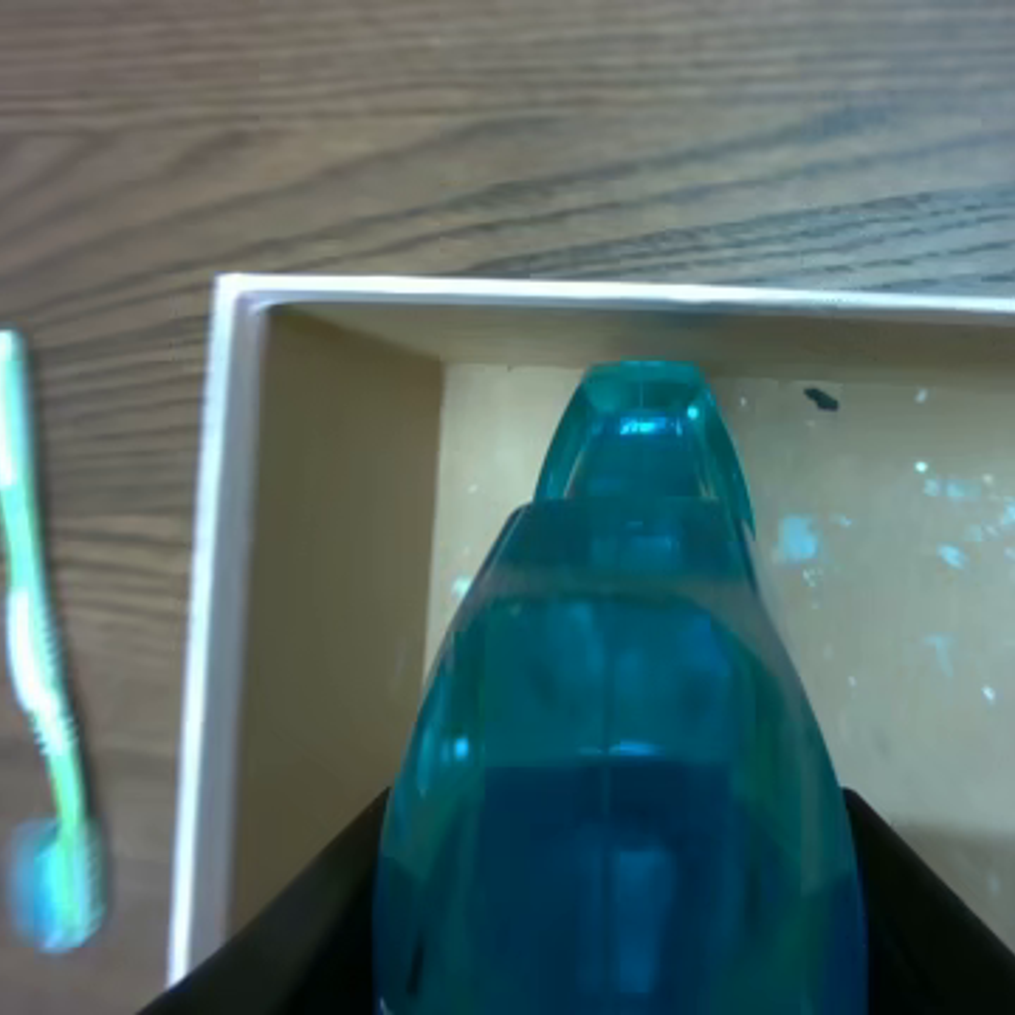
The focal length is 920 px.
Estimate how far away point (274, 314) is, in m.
0.167
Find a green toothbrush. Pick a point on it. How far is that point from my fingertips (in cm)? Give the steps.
Where the fingertips would meet: pixel (610, 840), depth ~ 9.5 cm
Green toothbrush: pixel (52, 878), depth ~ 27.7 cm
Forward = object depth - fingertip depth = 27.7 - 9.5 = 18.2 cm
Right of the fingertips ~ -17.1 cm
Down from the fingertips ~ 8.0 cm
Straight-line distance = sqrt(forward**2 + right**2 + down**2) = sqrt(18.2**2 + (-17.1)**2 + 8.0**2) = 26.2 cm
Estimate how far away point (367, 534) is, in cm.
21.6
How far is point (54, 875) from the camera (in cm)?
27.7
